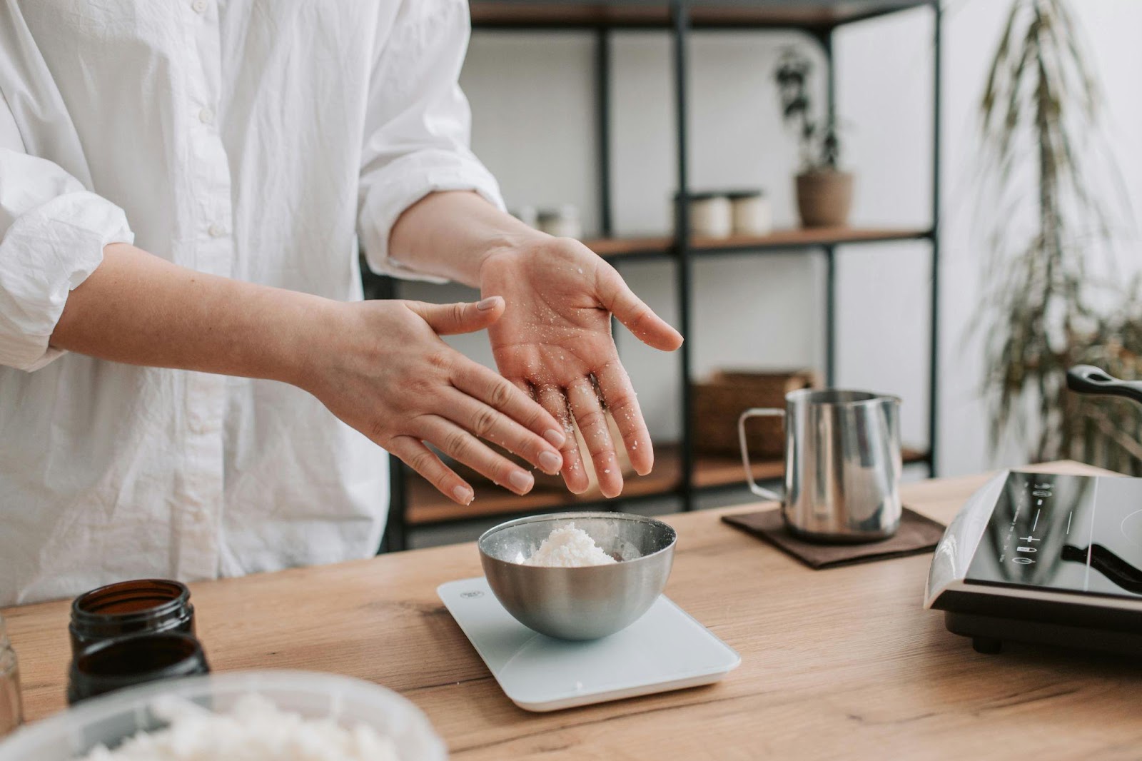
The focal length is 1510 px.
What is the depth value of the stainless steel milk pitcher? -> 114.7 cm.
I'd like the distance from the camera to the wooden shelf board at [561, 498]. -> 215.6 cm.
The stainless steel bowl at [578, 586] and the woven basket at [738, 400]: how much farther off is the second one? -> 137.3 cm.
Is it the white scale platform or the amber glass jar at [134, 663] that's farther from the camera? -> The white scale platform.
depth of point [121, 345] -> 103.2 cm.
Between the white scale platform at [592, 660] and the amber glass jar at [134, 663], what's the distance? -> 27.9 cm.
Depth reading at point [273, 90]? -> 122.2 cm.
